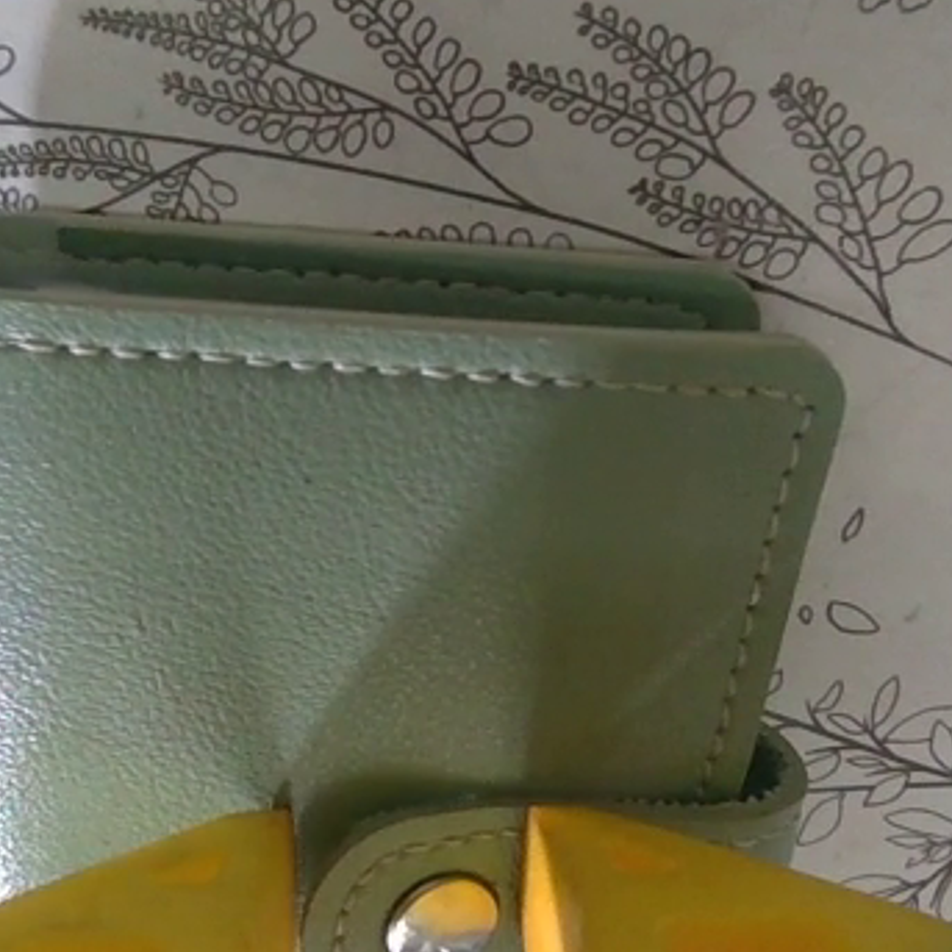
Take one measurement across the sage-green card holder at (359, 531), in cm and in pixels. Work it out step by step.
True size ≈ 5.4 cm
Edge pixels: (319, 914), (330, 234)
Apparent size = √((330 − 319)² + (914 − 234)²) = 680 px
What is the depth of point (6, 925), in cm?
7.0
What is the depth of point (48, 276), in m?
0.089
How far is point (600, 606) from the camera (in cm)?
8.2
